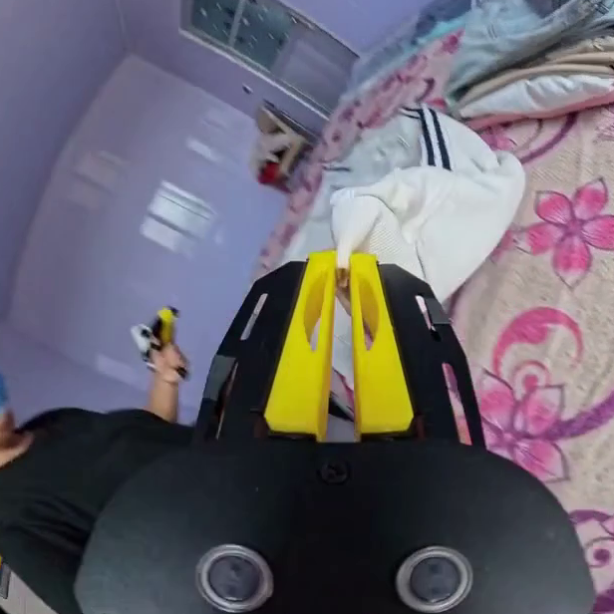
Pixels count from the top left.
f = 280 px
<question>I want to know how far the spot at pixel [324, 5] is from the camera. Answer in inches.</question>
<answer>approx. 41.5 in</answer>
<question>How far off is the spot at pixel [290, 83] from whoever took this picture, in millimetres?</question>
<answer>approx. 1995 mm</answer>
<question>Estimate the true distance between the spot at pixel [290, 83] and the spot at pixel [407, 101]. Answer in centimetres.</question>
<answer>approx. 198.7 cm</answer>
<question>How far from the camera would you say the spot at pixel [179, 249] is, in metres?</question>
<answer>approx. 2.889 m</answer>
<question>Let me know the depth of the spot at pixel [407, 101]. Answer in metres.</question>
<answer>approx. 0.638 m</answer>
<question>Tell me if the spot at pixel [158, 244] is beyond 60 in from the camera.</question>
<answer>yep</answer>
